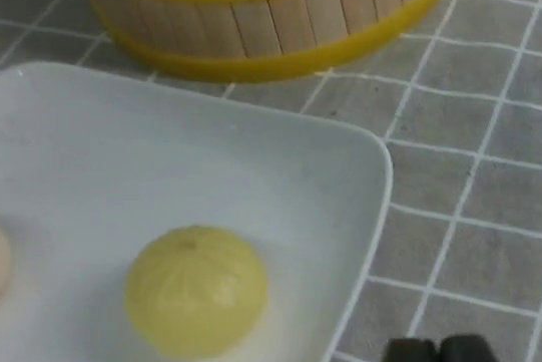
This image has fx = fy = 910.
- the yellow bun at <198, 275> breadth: 0.053 meters
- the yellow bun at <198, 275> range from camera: 0.347 meters
